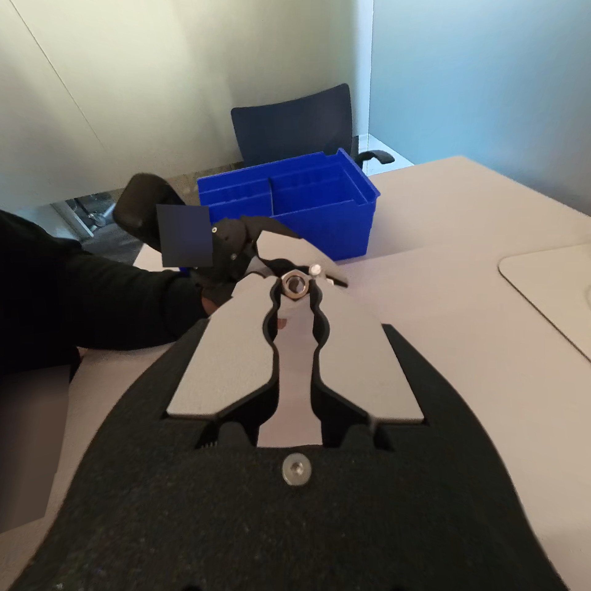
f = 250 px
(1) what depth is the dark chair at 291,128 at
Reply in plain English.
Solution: Seen from the camera, the dark chair at 291,128 lies at a depth of 98.4 centimetres.
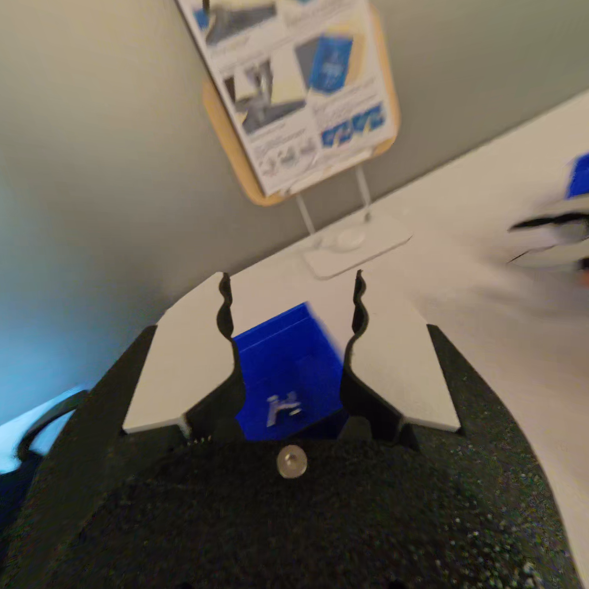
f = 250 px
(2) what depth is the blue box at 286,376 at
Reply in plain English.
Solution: Seen from the camera, the blue box at 286,376 lies at a depth of 38.7 centimetres.
